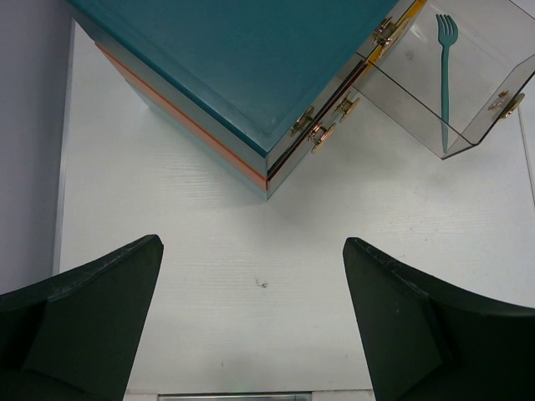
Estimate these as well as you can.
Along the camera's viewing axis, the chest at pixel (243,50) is 0.24 metres out.
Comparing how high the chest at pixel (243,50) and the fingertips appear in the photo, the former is higher.
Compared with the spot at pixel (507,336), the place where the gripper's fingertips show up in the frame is higher.
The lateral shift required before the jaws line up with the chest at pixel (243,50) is 0.01 metres left.
